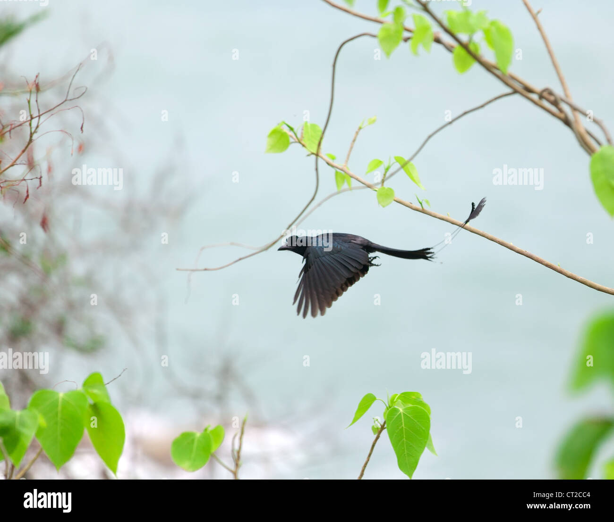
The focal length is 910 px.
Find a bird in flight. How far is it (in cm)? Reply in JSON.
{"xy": [342, 264], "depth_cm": 211.6}
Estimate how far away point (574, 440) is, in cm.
81.7
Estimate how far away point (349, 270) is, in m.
2.091
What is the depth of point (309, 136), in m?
1.570
